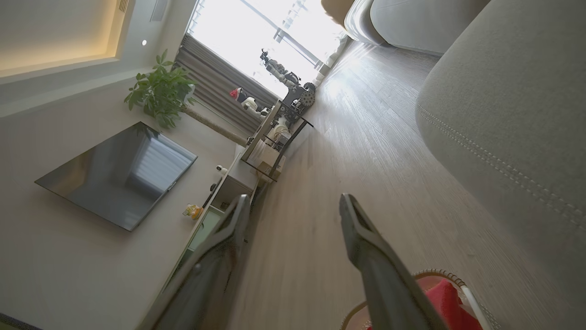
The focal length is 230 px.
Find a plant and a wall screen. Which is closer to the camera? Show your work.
Plant: pixel (160, 91), depth ≈ 332.7 cm
Wall screen: pixel (116, 174), depth ≈ 214.9 cm
Compare the depths: 214.9 < 332.7
Closer: wall screen
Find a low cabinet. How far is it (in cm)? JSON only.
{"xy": [229, 183], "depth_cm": 243.8}
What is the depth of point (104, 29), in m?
2.783
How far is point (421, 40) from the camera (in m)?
0.872
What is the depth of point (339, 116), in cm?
192.3
